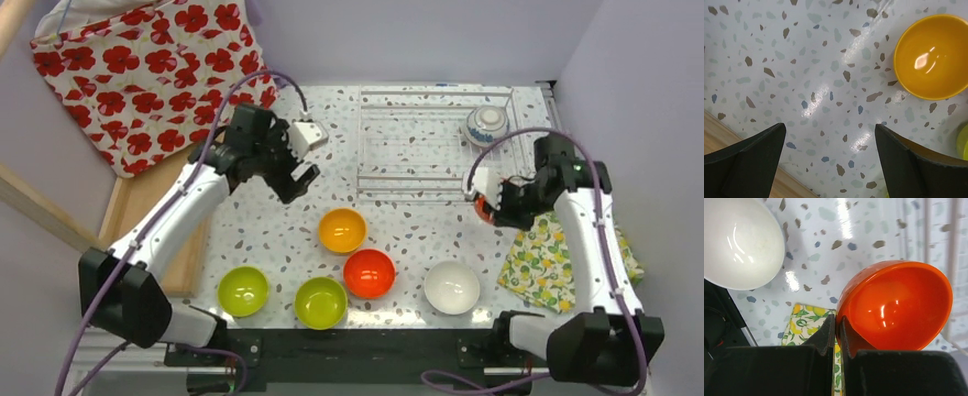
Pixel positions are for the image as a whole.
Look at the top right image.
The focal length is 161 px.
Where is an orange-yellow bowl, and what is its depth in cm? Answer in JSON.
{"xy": [932, 55], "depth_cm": 24.8}
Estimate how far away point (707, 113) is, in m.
0.327
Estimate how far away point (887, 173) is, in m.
0.113
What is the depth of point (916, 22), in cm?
20.7
